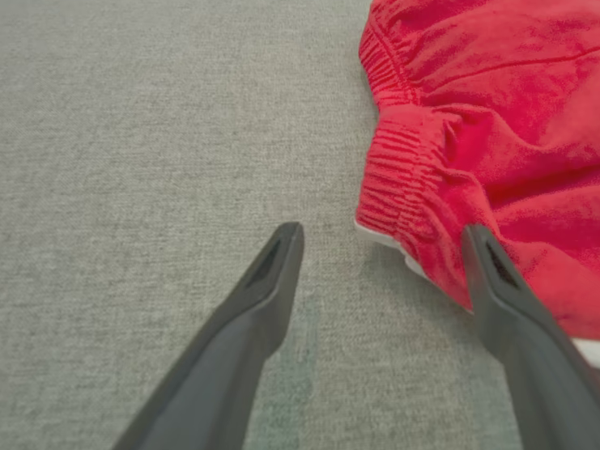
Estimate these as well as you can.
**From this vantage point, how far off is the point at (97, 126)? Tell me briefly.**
18.8 cm, roughly.

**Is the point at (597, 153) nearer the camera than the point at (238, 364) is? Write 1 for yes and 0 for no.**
0

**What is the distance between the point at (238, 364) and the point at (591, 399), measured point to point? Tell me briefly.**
About 5.8 cm, straight-line.

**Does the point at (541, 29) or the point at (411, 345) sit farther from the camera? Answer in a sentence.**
I think the point at (541, 29).

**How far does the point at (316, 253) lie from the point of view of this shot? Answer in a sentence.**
It's about 13.8 cm away.

